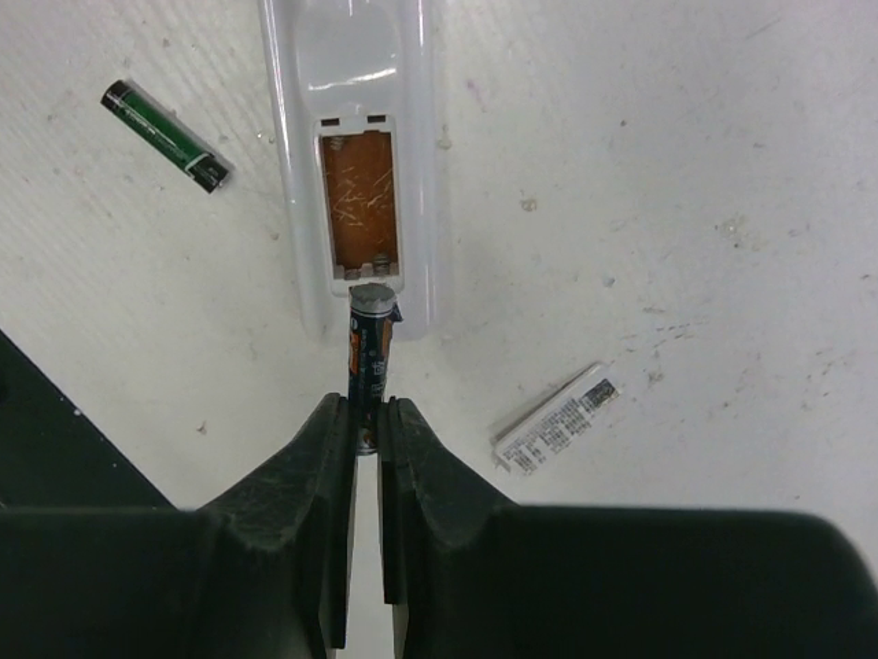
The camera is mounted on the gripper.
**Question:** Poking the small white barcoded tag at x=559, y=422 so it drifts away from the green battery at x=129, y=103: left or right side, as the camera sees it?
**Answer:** left

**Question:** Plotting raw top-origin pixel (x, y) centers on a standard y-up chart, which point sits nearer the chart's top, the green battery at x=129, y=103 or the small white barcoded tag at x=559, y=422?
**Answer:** the small white barcoded tag

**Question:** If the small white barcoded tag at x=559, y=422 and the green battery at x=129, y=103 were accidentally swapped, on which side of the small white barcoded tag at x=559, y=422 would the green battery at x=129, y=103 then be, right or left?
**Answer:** right

